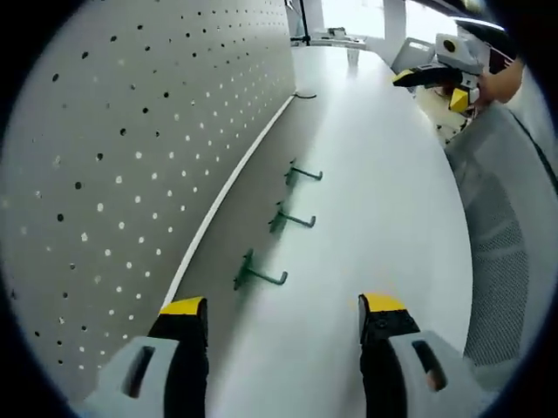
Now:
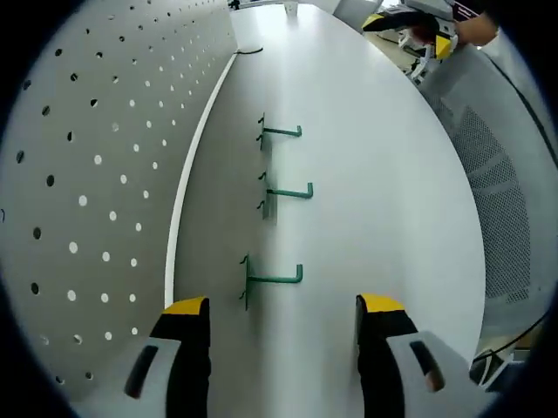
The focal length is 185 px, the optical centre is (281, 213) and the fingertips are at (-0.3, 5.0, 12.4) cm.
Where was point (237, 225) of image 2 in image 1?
[251, 231]
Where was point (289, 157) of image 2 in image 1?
[306, 194]
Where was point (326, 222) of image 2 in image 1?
[317, 248]
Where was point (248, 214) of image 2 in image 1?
[260, 225]
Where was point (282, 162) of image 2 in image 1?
[299, 197]
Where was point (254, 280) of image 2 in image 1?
[249, 272]
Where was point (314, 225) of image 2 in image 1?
[307, 248]
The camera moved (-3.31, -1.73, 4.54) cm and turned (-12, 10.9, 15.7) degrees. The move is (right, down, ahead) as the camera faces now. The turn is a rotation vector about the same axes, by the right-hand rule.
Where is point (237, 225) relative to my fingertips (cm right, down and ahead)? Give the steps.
In image 1: (251, 231)
Lens distortion: small
Corrected for the turn = (251, 231) rotated by (12, -10.9, -15.7) degrees = (215, 205)
Disparity in x = 215 - 237 = -22 px
Pixels from centre = 215 - 281 = -66 px
Depth = (focal length · move right - pixels from centre · move ahead) / disparity = (185 · (-3.31) - (-66) · 4.54) / (-22) = (-612.35 - (-299.64)) / (-22) = -312.71 / (-22) = 14.2 cm
Right of the camera = (x - centre x) · depth / focal length = (237 - 281) · 14.2 / 185 = -3.4 cm
Down from the camera = (y - centre y) · depth / focal length = (225 - 213) · 14.2 / 185 = 0.9 cm
Offset = (right, down, depth) - fingertips = (-3.4, 0.9, 14.2) - (-0.3, 5.0, 12.4) = (-3.1, -4.1, 1.8) cm
Between the fingers? no
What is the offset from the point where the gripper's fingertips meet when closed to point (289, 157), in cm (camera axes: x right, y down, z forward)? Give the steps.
In image 1: (306, 194)
Lens distortion: small
Corrected for the turn = (306, 194) rotated by (12, -10.9, -15.7) degrees = (259, 152)
Disparity in x = 259 - 289 = -30 px
Pixels from centre = 259 - 281 = -22 px
Depth = (focal length · move right - pixels from centre · move ahead) / disparity = (185 · (-3.31) - (-22) · 4.54) / (-30) = (-612.35 - (-99.88)) / (-30) = -512.47 / (-30) = 17.1 cm
Right of the camera = (x - centre x) · depth / focal length = (289 - 281) · 17.1 / 185 = 0.7 cm
Down from the camera = (y - centre y) · depth / focal length = (157 - 213) · 17.1 / 185 = -5.2 cm
Offset = (right, down, depth) - fingertips = (0.7, -5.2, 17.1) - (-0.3, 5.0, 12.4) = (1.0, -10.2, 4.7) cm
Between the fingers? no
